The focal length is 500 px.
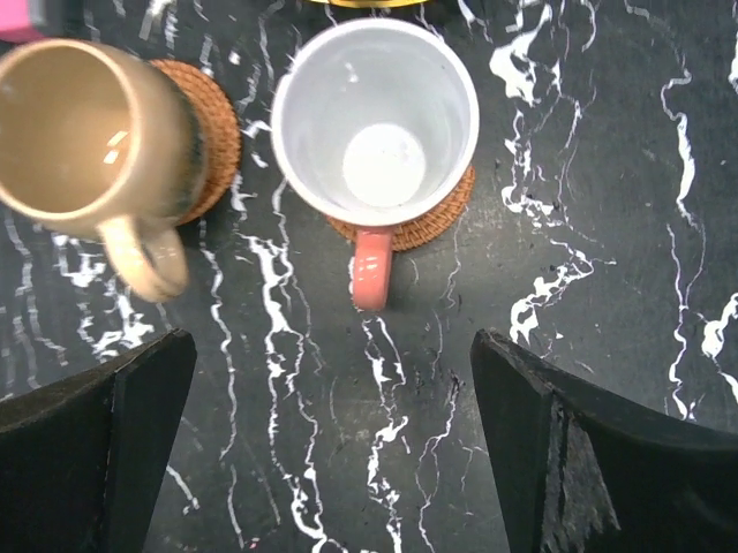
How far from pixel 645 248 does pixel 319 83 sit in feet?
0.685

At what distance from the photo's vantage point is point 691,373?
28.9cm

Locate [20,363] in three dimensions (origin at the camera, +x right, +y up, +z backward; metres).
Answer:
(-0.239, -0.060, -0.333)

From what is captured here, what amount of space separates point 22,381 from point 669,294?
16.42 inches

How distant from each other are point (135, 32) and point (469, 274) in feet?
0.877

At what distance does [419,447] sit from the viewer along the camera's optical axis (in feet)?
1.002

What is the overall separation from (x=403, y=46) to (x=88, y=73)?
15.8 centimetres

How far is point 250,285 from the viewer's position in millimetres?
316

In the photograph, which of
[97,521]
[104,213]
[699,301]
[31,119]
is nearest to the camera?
[97,521]

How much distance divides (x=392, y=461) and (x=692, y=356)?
0.608 feet

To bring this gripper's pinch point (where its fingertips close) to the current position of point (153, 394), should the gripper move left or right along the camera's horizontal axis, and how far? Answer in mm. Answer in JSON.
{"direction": "left", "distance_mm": 40}

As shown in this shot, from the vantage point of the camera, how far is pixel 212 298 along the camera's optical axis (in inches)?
12.53

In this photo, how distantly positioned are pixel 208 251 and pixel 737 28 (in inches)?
13.26

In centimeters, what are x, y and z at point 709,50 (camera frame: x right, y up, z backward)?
(19.4, 12.9, -28.8)

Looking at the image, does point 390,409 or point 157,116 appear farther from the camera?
point 390,409

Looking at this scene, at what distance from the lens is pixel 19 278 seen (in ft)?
1.090

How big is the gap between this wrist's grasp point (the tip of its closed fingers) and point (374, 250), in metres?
0.076

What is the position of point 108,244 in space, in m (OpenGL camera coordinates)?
(-0.125, 0.015, -0.236)

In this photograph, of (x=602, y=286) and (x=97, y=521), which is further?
(x=602, y=286)

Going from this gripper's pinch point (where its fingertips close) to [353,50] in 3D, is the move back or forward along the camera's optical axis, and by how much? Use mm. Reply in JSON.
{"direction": "forward", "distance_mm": 52}

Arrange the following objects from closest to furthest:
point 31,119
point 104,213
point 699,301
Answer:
point 104,213 → point 31,119 → point 699,301

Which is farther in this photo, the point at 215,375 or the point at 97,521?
the point at 215,375

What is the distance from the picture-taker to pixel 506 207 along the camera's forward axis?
30.0cm

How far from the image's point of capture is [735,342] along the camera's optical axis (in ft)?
0.942

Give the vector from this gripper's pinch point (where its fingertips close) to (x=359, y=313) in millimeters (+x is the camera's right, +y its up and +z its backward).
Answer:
(6, -4, -160)

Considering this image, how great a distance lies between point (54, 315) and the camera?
33.0cm

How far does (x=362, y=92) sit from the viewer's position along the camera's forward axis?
224mm
